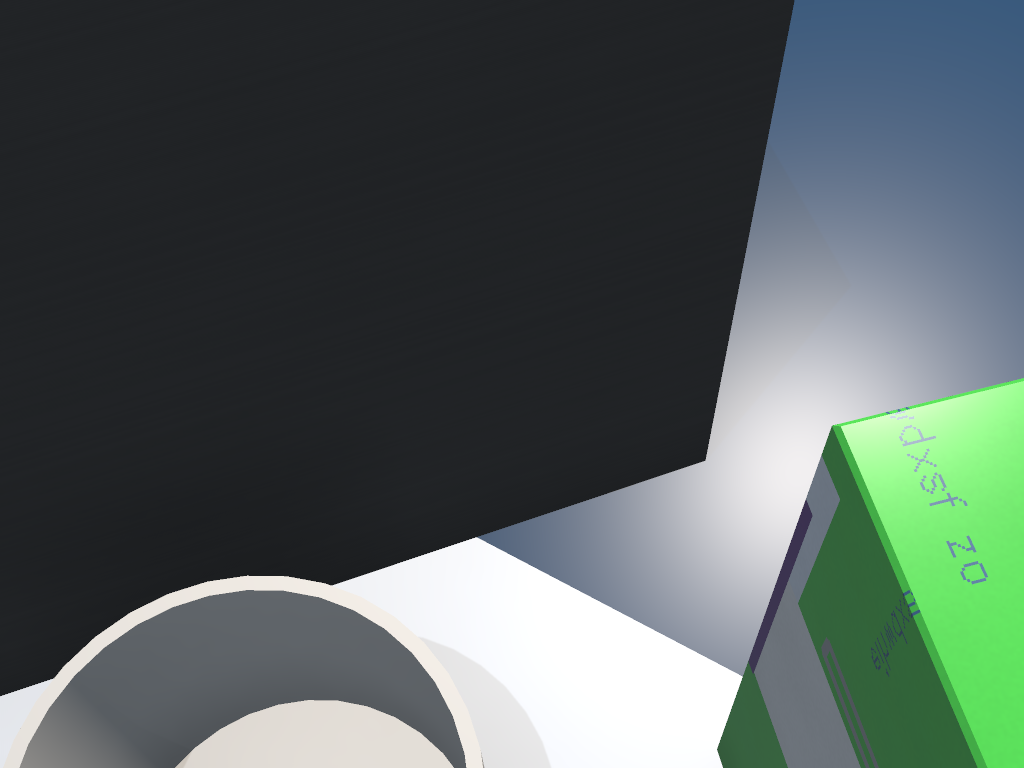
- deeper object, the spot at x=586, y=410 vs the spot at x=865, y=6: spot at x=865, y=6
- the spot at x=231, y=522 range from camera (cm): 30
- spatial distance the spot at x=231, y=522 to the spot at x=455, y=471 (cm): 5
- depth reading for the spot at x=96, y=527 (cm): 28
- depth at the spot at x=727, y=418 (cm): 37
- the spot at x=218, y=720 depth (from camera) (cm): 32
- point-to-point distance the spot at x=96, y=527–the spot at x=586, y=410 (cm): 11
